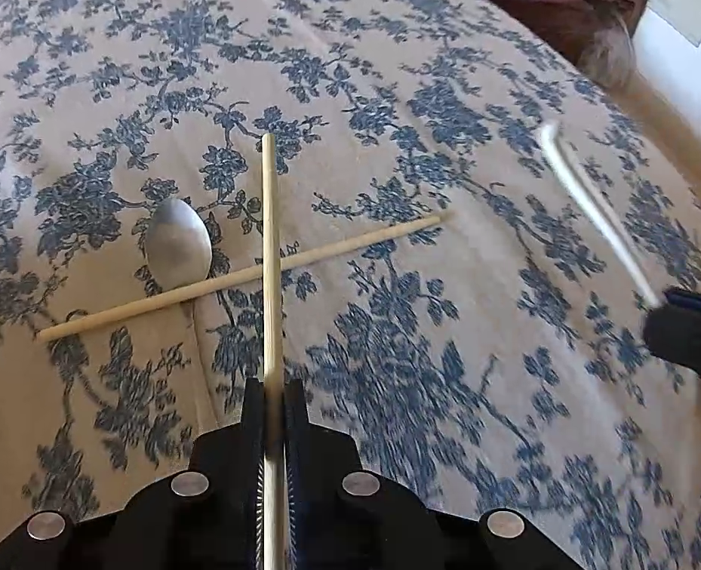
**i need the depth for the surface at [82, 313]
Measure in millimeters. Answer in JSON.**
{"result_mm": 176}

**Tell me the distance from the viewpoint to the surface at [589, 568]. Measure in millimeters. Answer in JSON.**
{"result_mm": 153}

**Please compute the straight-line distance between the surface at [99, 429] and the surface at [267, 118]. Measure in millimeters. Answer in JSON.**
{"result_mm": 194}

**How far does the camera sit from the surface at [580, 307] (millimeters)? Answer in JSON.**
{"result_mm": 222}

